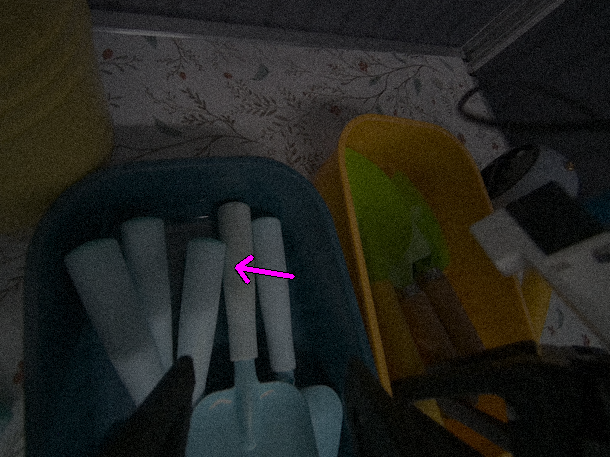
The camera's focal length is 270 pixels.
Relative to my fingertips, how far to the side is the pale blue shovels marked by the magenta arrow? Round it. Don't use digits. left: two centimetres
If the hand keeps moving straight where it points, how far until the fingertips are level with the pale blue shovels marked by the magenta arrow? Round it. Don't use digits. eight centimetres
